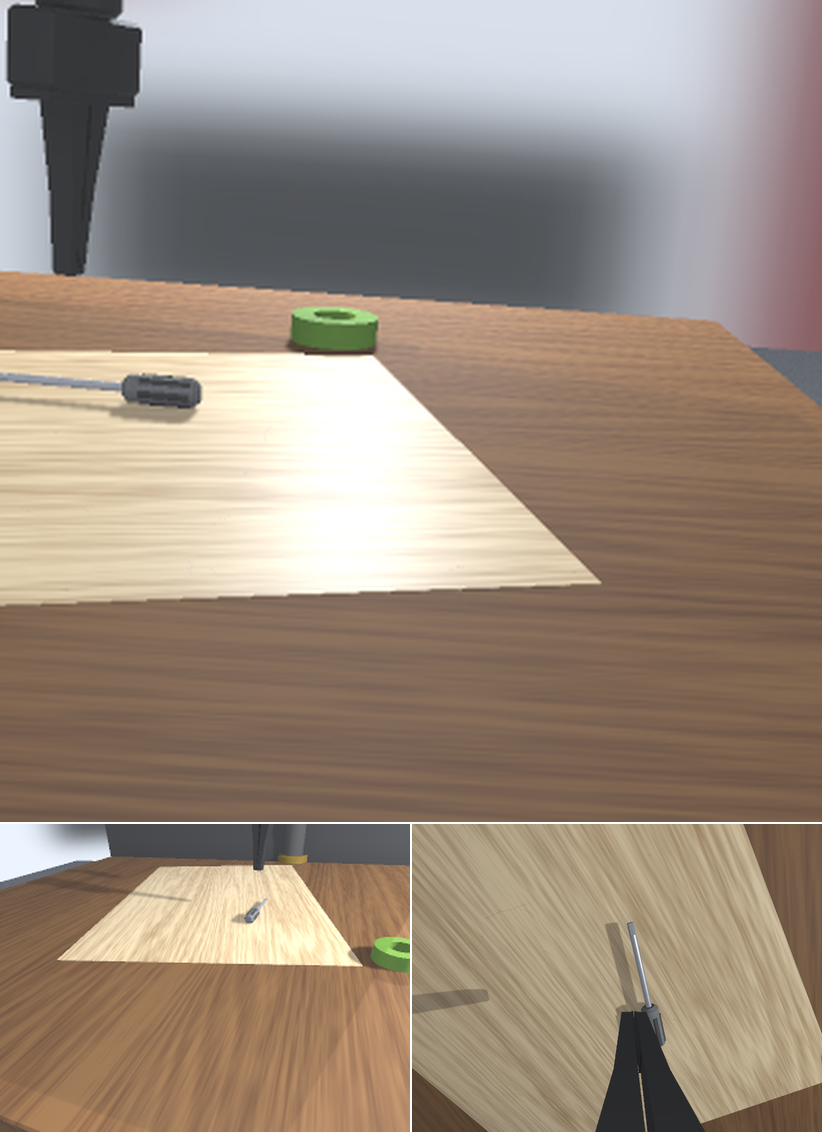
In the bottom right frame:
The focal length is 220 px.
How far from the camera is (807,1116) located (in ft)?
0.849

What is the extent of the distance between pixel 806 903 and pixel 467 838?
0.883 feet

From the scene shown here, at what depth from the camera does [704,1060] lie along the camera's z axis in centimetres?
23.6

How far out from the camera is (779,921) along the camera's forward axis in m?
0.179

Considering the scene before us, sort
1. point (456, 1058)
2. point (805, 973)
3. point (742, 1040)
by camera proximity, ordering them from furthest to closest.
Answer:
point (456, 1058), point (742, 1040), point (805, 973)

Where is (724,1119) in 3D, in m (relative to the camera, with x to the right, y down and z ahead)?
(0.131, 0.173, 0.269)

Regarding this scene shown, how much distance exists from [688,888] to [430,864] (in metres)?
0.208

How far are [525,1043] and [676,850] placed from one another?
235 mm

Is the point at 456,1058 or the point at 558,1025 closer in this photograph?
the point at 558,1025

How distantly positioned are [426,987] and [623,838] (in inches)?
9.23

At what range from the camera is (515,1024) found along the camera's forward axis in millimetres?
233

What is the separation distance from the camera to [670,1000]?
0.212 meters

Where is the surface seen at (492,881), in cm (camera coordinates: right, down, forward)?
(-10.2, -7.9, 18.0)

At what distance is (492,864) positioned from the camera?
0.575 feet

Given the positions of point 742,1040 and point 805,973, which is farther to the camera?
point 742,1040

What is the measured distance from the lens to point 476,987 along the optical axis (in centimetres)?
21.9

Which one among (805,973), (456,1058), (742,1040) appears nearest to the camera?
(805,973)

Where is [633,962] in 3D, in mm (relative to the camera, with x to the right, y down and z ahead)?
(15, -14, 200)

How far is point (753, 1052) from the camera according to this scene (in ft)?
0.751

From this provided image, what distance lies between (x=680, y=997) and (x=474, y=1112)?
305 millimetres

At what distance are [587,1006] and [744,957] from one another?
5.94 inches

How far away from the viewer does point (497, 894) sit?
0.603ft
